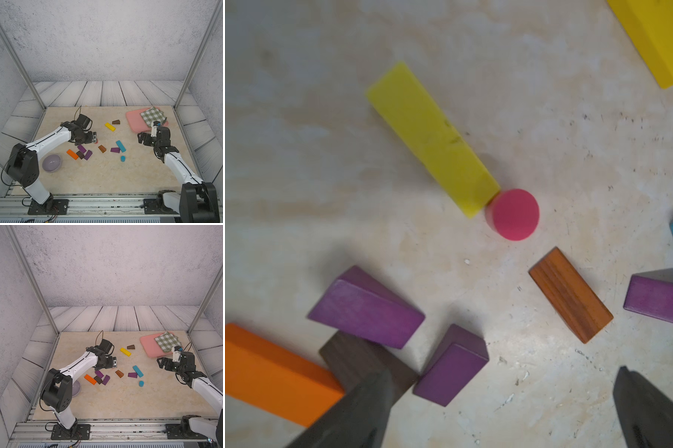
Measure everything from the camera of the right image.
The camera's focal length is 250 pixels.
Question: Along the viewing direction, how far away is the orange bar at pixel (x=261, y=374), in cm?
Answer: 17.2

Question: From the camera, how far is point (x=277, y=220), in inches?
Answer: 6.9

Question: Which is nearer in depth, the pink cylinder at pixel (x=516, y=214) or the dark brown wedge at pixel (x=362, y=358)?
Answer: pink cylinder

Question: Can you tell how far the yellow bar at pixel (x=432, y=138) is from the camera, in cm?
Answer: 15.2

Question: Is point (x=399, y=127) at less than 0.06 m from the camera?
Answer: No.

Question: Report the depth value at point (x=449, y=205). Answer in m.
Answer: 0.176

